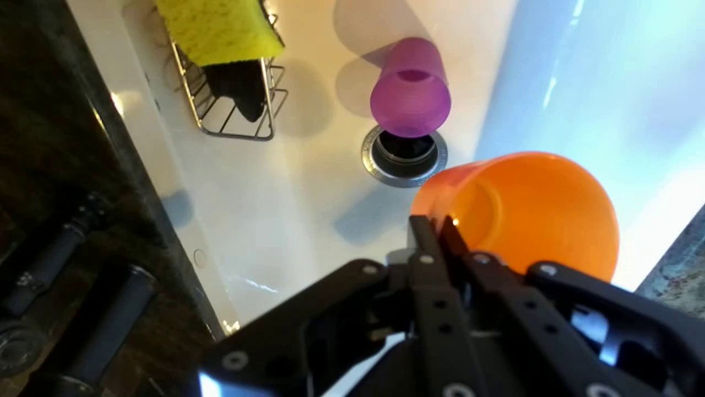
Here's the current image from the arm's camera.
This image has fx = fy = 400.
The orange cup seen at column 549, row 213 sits 7.4 inches from the camera.
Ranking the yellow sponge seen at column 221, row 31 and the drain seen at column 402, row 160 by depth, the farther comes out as the drain.
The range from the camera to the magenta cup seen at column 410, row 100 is 16.5 inches.
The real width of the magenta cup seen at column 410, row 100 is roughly 2.9 inches.
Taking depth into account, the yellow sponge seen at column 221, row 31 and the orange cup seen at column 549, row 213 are 9.4 inches apart.
